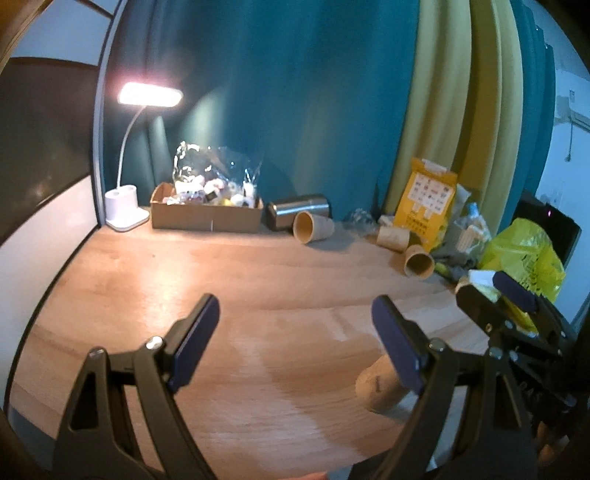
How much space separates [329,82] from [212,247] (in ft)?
1.62

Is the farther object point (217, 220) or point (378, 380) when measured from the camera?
point (217, 220)

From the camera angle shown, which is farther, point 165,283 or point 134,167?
point 134,167

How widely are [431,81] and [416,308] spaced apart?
687mm

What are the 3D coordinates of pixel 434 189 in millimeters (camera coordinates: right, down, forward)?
(388, -138, 524)

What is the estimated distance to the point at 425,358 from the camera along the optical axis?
6.4 centimetres

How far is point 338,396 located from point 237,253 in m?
0.32

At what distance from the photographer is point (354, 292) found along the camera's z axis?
1.326 ft

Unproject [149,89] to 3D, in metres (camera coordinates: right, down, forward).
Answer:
(-0.266, -0.277, 0.284)

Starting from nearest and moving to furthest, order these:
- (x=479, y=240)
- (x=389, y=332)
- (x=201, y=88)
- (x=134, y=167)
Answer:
(x=389, y=332), (x=201, y=88), (x=134, y=167), (x=479, y=240)

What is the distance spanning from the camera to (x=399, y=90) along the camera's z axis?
0.52 meters

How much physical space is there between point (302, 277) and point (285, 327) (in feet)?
0.42

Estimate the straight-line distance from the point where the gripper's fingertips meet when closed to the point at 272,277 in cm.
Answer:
27.5

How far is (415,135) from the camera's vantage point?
0.61 meters

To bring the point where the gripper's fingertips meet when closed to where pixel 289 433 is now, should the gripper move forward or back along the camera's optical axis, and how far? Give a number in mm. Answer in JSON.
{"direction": "forward", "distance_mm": 39}

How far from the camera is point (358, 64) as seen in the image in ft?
1.48

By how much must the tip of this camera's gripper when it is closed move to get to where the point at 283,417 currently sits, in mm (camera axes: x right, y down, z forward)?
(-11, 155, 57)

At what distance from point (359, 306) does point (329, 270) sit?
0.11 metres

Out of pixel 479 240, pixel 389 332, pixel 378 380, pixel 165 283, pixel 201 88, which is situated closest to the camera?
pixel 389 332

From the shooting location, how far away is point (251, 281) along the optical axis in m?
0.38

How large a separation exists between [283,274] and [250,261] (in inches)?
2.68

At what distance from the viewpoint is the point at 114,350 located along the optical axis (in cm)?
18.8

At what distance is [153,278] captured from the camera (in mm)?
319

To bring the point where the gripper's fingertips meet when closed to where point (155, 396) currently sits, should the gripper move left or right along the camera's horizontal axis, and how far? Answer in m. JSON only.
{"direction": "left", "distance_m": 0.041}

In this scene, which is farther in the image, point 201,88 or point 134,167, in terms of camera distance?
point 134,167

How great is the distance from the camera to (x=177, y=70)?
1.143 ft

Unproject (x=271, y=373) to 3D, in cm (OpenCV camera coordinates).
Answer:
(-2.7, 15.9, 23.5)
